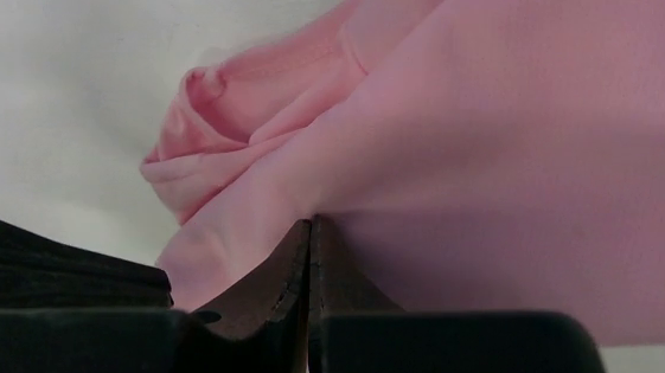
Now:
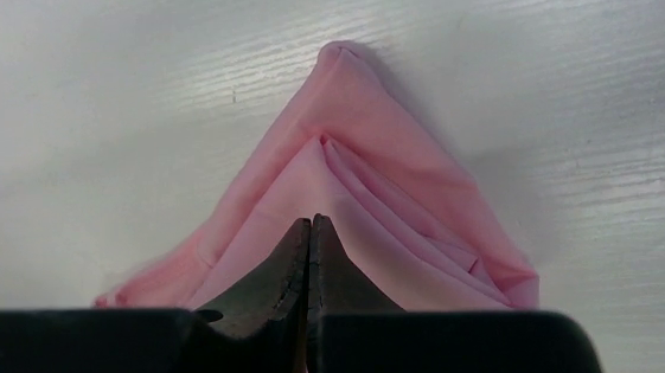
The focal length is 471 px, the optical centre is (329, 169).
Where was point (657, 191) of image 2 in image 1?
out of view
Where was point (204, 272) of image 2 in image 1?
[329, 46]
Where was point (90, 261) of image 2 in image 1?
[182, 18]
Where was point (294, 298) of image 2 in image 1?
on the gripper
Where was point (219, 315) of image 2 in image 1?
on the gripper
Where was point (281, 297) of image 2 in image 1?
on the gripper
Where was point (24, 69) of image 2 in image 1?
out of view
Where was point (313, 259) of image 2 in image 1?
on the gripper
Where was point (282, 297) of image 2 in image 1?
on the gripper
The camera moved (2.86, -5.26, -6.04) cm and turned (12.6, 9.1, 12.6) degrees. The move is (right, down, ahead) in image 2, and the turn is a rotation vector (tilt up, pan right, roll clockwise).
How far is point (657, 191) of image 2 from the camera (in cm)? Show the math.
Match in image 1: out of view, so can't triangulate
Depth by eye ≈ 16.3 cm
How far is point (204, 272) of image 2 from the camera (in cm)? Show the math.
Match in image 1: (329, 46)
Lens distortion: small
With the camera's turn undone = (329, 46) rotated by (-12.6, -9.1, -12.6) degrees = (240, 162)
Shift in y = 162 - 272 = -110 px
Pixels from centre = 162 - 169 = -7 px
Depth = (focal length · move down - pixels from centre · move ahead) / shift = (471 · (-5.26) - (-7) · (-6.04)) / (-110) = (-2477.46 - 42.28) / (-110) = -2519.74 / (-110) = 22.9 cm
